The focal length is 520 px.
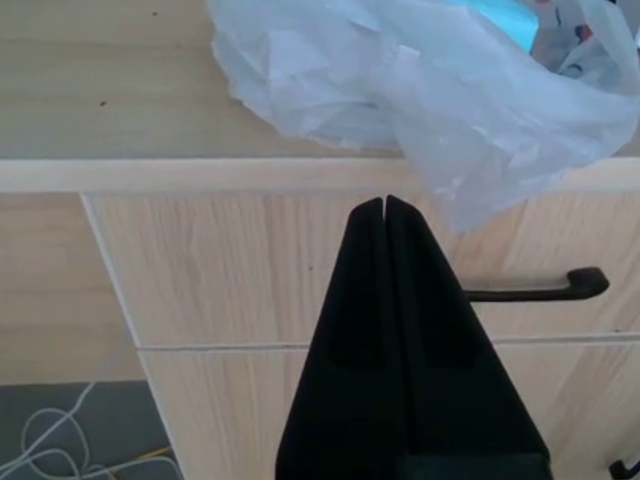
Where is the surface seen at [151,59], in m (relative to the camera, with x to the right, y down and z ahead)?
(-0.100, -0.109, 0.314)

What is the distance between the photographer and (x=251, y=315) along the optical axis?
1.142 ft

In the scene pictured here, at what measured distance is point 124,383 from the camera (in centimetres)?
127.8

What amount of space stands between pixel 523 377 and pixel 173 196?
0.985 feet

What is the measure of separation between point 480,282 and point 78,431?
1164mm

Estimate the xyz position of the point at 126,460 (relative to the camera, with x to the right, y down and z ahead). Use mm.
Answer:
(-422, 485, 1154)

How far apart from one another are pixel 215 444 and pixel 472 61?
16.03 inches

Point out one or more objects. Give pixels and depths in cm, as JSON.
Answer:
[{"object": "drawers", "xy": [237, 272], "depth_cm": 31.9}]

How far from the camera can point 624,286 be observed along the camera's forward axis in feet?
1.088

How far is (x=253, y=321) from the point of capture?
352mm

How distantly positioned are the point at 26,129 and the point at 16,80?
0.149 ft

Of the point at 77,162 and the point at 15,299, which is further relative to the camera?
the point at 15,299

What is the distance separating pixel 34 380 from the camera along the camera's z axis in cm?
129.1

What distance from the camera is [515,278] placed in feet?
1.072

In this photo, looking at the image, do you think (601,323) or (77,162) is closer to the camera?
(77,162)

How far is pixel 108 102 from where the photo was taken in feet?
0.943

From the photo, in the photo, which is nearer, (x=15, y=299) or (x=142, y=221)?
(x=142, y=221)

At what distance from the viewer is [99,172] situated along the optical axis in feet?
0.875
